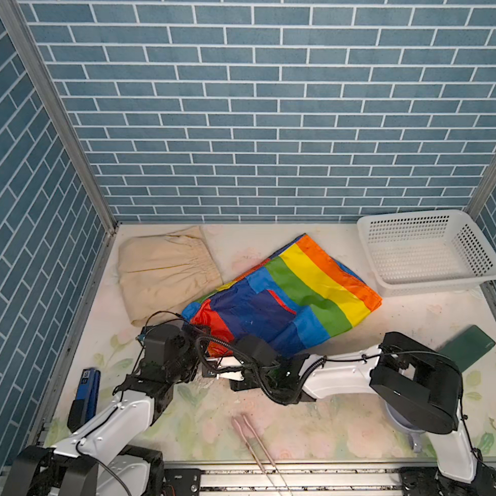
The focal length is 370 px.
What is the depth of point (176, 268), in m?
1.071
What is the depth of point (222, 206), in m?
1.232
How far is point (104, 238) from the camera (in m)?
1.263
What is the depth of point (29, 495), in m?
0.449
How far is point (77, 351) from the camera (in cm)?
94.6
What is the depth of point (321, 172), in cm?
112.2
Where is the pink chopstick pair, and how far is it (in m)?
(252, 431), 0.798 m
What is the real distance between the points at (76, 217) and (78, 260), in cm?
12.7
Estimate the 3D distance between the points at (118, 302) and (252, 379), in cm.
49.2
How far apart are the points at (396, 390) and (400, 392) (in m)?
0.006
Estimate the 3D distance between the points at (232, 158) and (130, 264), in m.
0.433
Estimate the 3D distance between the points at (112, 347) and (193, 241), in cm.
36.5
